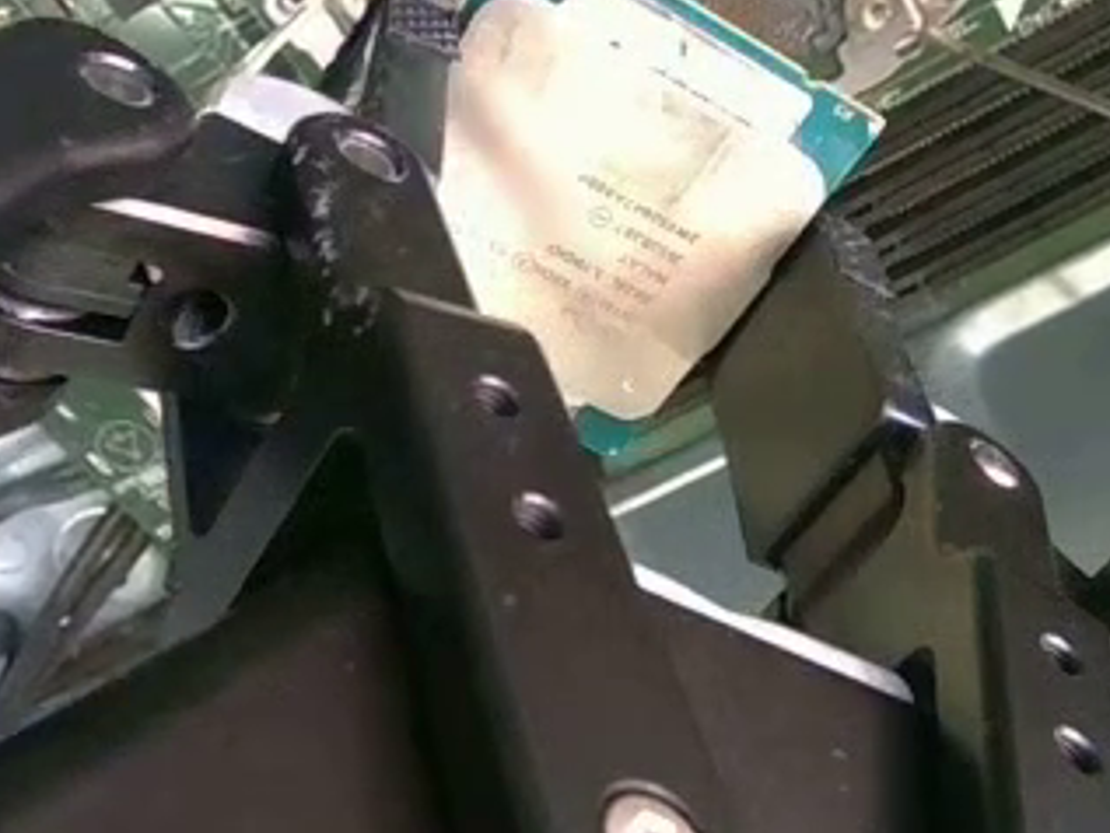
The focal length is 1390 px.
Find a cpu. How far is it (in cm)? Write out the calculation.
Position in the image: (670, 173)
Edges: (449, 45), (754, 297)
Apparent size = sqrt((754 - 449)^2 + (297 - 45)^2) = 396 px
Physical size ≈ 4.5 cm
Distance from the camera = focal length * physical size / apparent size = 1390 * 4.5 / 396 = 15.8 cm
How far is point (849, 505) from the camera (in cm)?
12.8
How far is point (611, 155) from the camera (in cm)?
14.8
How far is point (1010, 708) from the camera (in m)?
0.09
